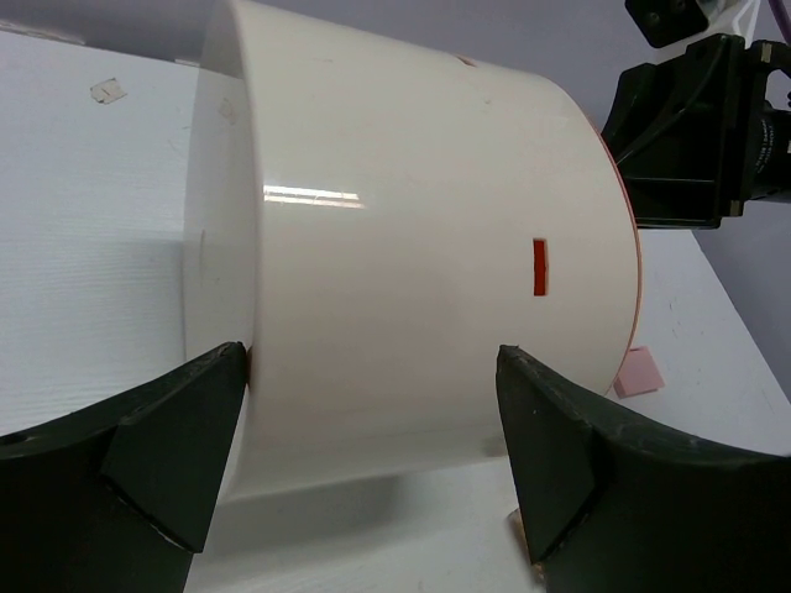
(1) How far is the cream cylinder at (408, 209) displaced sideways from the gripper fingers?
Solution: right by 1.3 cm
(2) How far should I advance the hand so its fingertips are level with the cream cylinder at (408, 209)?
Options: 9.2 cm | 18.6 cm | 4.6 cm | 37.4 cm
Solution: 4.6 cm
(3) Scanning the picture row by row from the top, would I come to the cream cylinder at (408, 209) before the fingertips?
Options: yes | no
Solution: yes
